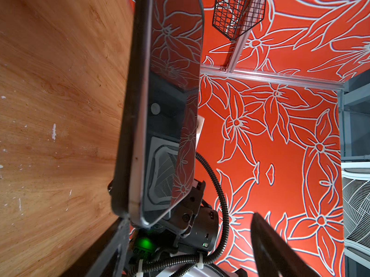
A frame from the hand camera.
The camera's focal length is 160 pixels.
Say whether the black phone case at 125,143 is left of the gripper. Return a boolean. true
